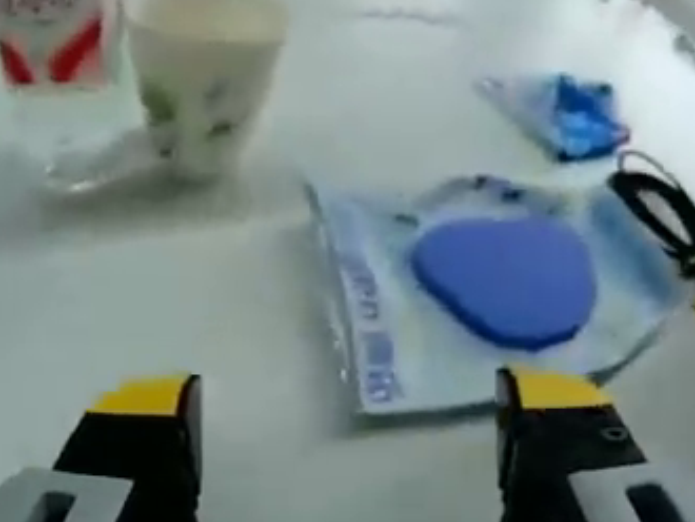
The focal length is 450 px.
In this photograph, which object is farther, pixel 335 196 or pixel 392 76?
pixel 392 76

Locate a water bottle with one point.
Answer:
[51,7]

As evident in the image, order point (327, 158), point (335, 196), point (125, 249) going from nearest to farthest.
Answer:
point (125, 249)
point (335, 196)
point (327, 158)

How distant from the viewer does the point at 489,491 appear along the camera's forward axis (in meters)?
0.155

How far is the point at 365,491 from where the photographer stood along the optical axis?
5.73 inches

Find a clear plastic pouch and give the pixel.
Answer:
(373, 329)

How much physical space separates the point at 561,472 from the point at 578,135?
31.9 cm

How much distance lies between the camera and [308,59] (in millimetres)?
298

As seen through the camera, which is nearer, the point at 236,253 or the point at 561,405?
the point at 561,405

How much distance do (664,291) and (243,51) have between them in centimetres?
25.7

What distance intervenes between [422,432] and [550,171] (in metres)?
0.218

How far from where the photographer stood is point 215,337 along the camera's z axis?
16.5cm

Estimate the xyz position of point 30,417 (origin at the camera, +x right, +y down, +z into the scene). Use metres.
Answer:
(-0.110, 0.061, 0.123)

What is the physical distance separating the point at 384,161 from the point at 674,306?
0.648 feet

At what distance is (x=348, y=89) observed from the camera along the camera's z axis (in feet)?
0.940

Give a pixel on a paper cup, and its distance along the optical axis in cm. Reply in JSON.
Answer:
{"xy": [205, 70], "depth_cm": 15.1}

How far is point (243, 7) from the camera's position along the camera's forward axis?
0.174 meters

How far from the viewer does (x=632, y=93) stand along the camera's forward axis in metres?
0.473

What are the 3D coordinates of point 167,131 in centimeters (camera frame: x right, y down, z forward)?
(-7.8, -5.4, 17.7)

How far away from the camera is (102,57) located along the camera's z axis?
0.440 feet
